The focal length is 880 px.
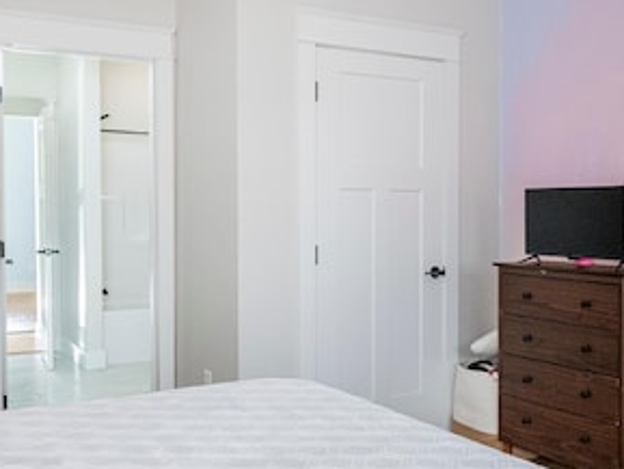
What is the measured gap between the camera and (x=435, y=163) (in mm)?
4603

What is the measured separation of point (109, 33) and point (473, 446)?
3.19 m

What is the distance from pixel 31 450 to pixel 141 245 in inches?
189

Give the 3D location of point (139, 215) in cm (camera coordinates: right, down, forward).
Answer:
(-131, -14, 669)

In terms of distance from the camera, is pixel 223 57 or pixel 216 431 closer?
pixel 216 431

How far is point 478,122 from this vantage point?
473 centimetres

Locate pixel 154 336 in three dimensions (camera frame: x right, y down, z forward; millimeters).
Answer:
(-832, 538, 4601)

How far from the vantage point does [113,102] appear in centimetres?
663

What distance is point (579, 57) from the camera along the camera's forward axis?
4247 millimetres

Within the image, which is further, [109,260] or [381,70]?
[109,260]

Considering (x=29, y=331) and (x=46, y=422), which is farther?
(x=29, y=331)

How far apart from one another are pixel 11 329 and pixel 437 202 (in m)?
5.65

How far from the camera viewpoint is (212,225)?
4269 millimetres

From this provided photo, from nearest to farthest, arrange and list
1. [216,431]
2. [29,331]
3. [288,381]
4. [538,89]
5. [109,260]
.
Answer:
[216,431], [288,381], [538,89], [109,260], [29,331]

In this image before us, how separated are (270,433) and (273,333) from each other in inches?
79.6

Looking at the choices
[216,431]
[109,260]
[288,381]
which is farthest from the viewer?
[109,260]

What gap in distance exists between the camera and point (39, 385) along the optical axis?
5.89 meters

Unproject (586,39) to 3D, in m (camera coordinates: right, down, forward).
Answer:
(1.28, -0.90, 4.20)

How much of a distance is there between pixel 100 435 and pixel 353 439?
0.61 m

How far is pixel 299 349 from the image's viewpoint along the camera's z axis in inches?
164

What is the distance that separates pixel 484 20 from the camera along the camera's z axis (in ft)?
15.6

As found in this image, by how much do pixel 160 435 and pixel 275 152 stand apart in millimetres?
2255

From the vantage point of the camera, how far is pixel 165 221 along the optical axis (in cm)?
464
